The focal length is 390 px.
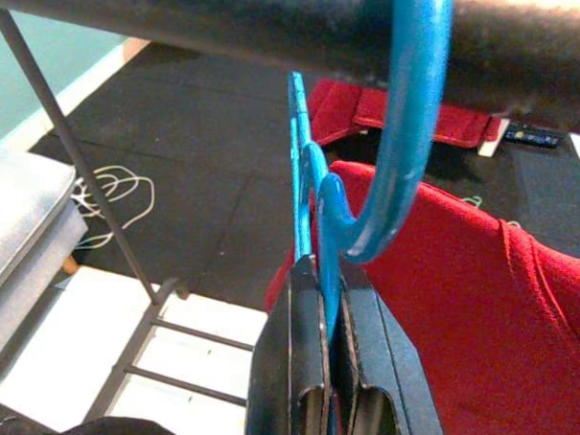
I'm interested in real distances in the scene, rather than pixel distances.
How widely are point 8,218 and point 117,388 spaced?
400 mm

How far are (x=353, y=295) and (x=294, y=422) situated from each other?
0.027m

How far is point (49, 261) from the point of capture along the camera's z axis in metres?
0.774

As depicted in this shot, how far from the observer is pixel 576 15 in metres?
0.062

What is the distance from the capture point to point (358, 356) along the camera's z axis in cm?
6.7

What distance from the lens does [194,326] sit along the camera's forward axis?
0.899 m

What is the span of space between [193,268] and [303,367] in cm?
98.1

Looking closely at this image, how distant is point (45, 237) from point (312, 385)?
2.724ft

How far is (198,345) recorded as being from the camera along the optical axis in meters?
0.868

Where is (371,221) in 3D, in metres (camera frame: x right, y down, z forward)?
(0.012, 0.001, 0.057)

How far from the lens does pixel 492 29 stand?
63mm

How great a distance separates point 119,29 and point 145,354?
0.891 metres

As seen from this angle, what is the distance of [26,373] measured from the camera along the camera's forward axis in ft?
2.713

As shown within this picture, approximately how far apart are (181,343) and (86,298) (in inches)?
11.01

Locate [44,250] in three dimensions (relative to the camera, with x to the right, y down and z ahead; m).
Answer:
(-0.479, 0.064, 0.748)

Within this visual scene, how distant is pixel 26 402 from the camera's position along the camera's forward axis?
78.9cm

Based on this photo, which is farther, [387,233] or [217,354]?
[217,354]

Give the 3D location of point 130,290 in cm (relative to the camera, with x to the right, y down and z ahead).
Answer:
(-39.9, 18.3, 96.5)

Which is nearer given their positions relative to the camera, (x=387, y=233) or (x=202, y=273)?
(x=387, y=233)

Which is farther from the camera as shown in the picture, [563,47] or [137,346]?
[137,346]

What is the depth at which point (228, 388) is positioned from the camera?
0.810 metres
